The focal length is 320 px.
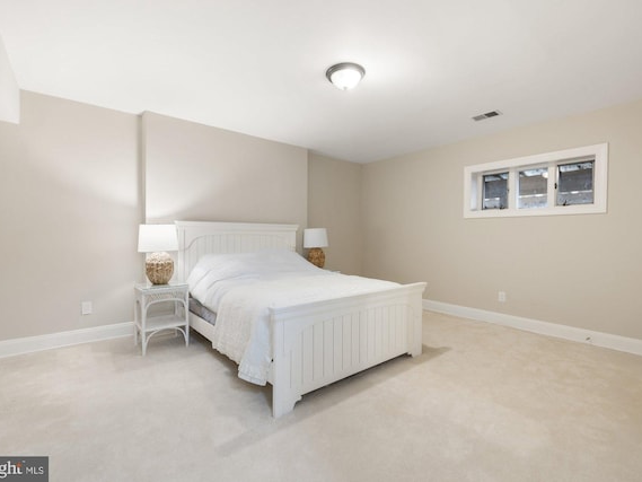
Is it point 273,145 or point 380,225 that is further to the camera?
point 380,225

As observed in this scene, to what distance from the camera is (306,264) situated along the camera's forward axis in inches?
149

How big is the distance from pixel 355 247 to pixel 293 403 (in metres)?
3.73

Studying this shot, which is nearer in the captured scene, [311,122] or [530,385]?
[530,385]

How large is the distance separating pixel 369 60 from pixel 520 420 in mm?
2521

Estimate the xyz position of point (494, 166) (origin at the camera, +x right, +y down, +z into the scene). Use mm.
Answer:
(2108, -903, 3852)

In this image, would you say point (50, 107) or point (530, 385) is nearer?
point (530, 385)

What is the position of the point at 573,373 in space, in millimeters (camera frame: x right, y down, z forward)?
(1965, 1025, 2450)

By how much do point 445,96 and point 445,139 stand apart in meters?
1.34

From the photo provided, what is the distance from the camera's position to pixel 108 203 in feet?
10.9

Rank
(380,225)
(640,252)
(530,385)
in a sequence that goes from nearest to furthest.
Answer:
(530,385) < (640,252) < (380,225)

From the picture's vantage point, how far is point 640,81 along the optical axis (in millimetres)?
2530

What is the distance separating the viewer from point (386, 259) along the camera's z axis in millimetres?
5170

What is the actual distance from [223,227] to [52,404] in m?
2.18

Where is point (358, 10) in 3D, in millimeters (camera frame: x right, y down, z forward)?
(211, -1294, 1813)

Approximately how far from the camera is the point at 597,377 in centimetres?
237

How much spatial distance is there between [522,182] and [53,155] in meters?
4.91

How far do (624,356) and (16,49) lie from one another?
17.6 ft

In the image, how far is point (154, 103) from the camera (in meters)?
3.15

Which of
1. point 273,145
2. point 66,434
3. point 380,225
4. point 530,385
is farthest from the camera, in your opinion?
point 380,225

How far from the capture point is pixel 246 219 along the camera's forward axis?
4124 mm

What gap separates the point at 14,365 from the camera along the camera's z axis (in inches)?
105

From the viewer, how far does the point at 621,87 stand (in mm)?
2630
